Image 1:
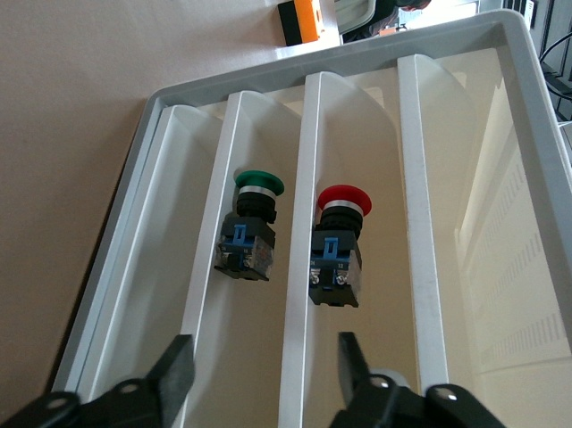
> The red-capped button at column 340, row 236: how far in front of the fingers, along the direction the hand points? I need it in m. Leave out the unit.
0.050
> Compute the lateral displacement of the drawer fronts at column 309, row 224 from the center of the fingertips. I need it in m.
right 0.023
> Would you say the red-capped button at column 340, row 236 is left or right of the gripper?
right
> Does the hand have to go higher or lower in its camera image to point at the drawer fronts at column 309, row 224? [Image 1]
up
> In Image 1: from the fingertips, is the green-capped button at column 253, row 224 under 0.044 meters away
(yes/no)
No.
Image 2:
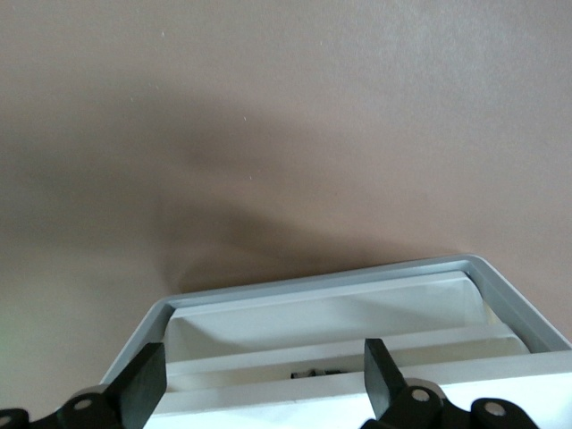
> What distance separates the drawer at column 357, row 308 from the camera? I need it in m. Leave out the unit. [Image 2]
0.282
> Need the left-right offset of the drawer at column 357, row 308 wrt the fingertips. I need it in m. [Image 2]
right 0.066
